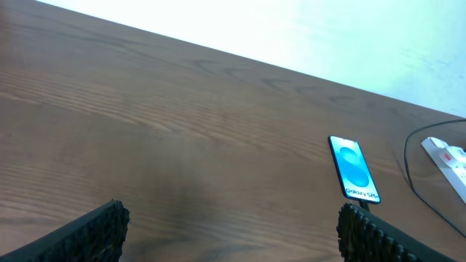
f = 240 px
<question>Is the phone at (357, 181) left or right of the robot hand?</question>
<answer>right</answer>
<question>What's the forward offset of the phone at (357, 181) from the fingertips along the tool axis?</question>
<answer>approx. 0.302m</answer>
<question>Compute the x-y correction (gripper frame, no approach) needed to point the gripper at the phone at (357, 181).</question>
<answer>right: 0.241m, then down: 0.220m</answer>
